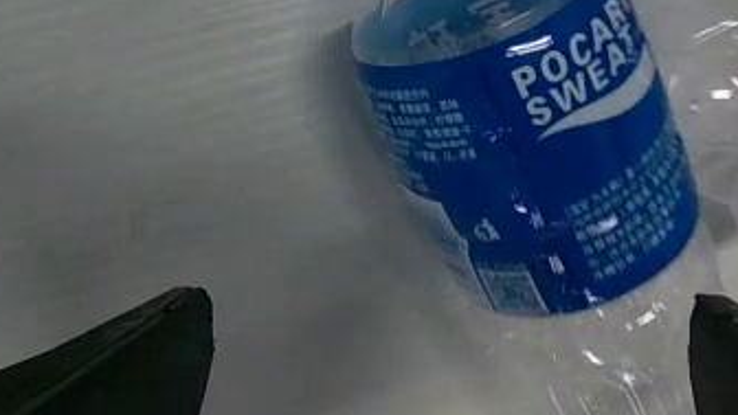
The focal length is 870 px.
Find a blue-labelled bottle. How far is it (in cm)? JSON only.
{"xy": [506, 62], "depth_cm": 16.5}
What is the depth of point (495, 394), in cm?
27.6
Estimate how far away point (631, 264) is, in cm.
19.1
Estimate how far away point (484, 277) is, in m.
0.197
